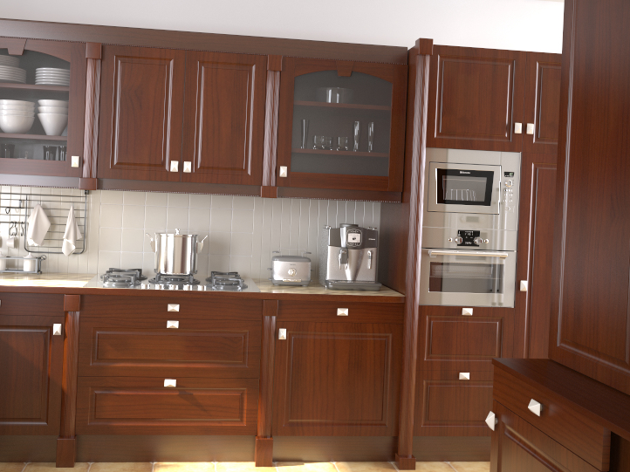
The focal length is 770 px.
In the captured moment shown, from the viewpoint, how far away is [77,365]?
11.5 feet

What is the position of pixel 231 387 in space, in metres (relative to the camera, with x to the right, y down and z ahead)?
(-0.39, 0.71, 3.63)

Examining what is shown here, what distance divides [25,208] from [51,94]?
2.35ft

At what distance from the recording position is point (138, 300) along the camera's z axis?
354 centimetres

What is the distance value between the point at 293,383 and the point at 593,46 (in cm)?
214

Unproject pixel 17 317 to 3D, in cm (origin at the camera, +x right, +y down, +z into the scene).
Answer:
(-134, 37, 346)

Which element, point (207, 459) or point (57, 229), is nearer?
point (207, 459)

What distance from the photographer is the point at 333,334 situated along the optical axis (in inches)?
146

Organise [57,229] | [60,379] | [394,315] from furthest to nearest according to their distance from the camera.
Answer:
[57,229] > [394,315] > [60,379]

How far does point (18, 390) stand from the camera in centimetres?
348

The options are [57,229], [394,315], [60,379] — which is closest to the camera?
[60,379]

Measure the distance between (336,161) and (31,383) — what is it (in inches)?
69.0

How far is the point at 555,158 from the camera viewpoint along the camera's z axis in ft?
12.6

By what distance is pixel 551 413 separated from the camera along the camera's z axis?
201 cm

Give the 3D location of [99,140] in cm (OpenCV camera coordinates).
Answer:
(-102, -45, 359)

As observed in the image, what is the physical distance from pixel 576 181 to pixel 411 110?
1600 mm

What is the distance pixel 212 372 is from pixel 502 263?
1496mm

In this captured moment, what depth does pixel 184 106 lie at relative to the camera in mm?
3640

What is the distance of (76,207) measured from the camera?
4028 millimetres

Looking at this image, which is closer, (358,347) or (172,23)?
(358,347)

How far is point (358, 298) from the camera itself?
144 inches

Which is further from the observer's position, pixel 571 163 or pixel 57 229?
pixel 57 229

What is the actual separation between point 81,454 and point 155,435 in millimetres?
343
